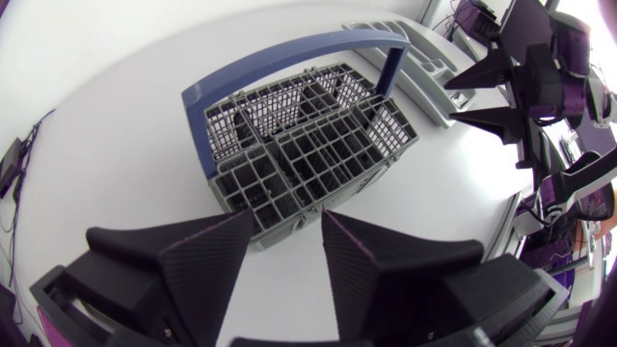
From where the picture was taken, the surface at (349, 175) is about 20.3 cm away.
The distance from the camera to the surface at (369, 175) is 21.6 cm.
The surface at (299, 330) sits 21.3 cm from the camera.
